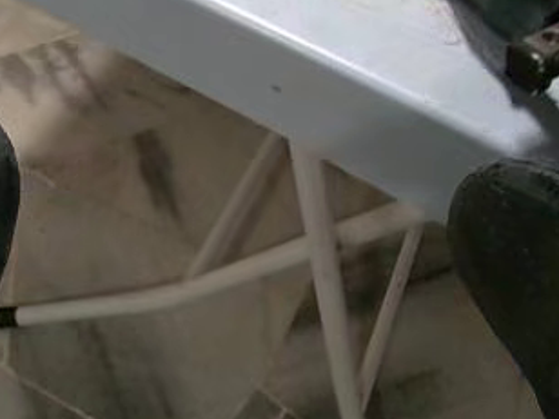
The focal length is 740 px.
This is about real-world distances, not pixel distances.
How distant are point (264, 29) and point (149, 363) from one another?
71.6 centimetres

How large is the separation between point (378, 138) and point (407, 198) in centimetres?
2.5

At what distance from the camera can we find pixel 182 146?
1.050m

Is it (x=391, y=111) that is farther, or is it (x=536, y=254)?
(x=391, y=111)

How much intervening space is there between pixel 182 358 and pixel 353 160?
692mm

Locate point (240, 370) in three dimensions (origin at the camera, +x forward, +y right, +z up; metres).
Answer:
(0.911, -0.050, -0.193)

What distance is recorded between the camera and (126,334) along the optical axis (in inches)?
35.12

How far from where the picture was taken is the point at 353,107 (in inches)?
9.20

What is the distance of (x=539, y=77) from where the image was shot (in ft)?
0.630

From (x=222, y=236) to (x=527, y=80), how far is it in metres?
0.708

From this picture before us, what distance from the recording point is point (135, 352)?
2.905ft

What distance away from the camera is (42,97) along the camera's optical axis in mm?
1031

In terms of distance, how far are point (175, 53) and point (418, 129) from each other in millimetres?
84

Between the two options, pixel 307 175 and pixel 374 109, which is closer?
pixel 374 109

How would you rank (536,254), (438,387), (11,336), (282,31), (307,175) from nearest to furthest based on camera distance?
(536,254)
(282,31)
(307,175)
(11,336)
(438,387)

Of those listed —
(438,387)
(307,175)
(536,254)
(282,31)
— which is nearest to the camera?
(536,254)

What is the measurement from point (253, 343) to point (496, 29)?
2.430 ft

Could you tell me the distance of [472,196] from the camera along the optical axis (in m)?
0.103

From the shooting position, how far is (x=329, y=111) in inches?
9.40

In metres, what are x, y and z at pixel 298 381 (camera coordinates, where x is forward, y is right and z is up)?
(0.925, 0.019, -0.207)

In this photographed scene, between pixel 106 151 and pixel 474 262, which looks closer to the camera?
pixel 474 262

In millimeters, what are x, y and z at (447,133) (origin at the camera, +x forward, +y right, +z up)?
(227, 50, 23)

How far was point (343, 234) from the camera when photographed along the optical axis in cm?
61.7
